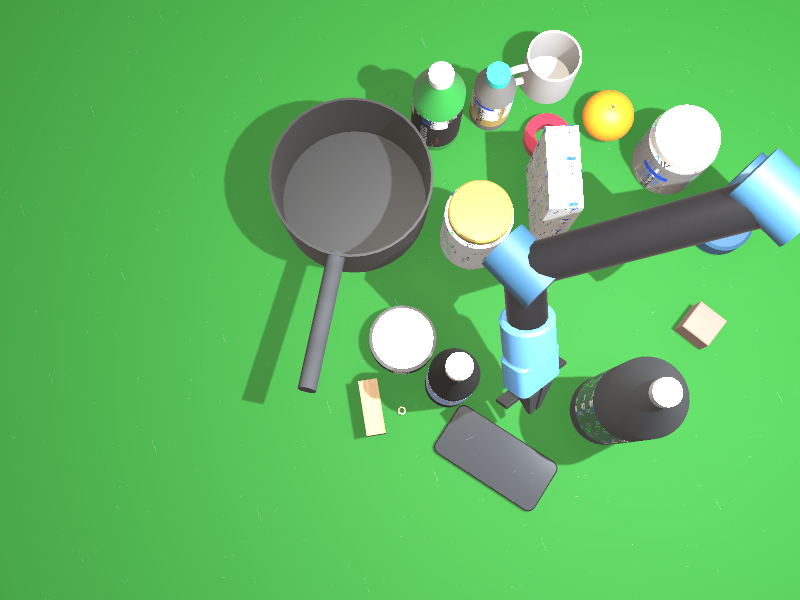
[INFO] the box located at [555, 181] camera depth: 1.19m.
[INFO] camera range to the jar located at [475, 223]: 1.21m.
[INFO] the pot located at [349, 197] camera range: 1.36m.
[INFO] the surface at [401, 120] ↔ the pot located at [349, 197] distance: 0.14m.
[INFO] estimated depth of the surface at [510, 152]: 1.38m.
